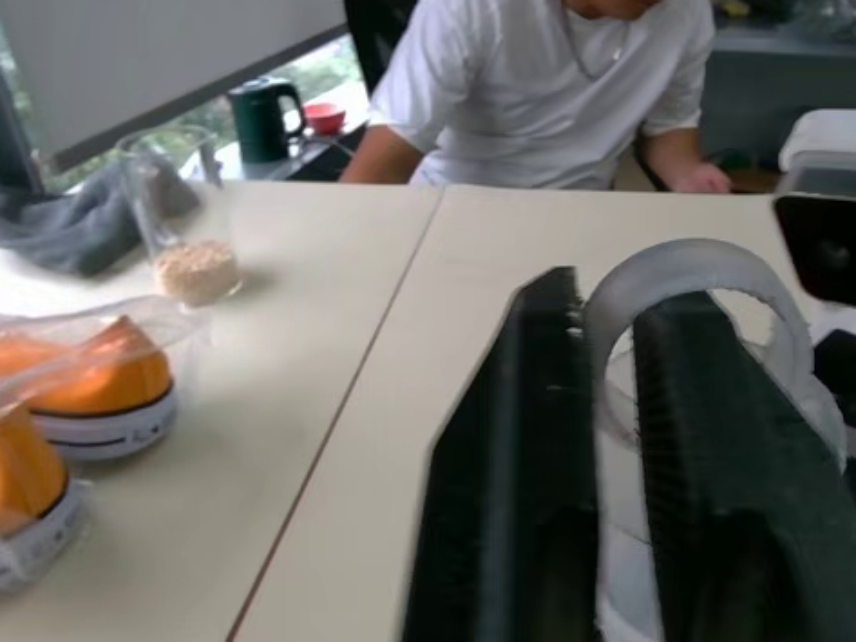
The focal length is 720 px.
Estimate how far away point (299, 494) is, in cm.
38.0
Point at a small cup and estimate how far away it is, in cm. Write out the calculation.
Location: (172, 179)
Endpoints: (160, 129), (204, 302)
Size in the image = √((204 - 160)² + (302 - 129)²) = 179 px
Actual size ≈ 13.6 cm
Distance = focal length · actual size / size in the image = 720 · 13.6 / 179 = 54.7 cm
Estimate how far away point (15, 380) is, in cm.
33.1
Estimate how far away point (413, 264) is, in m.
0.591
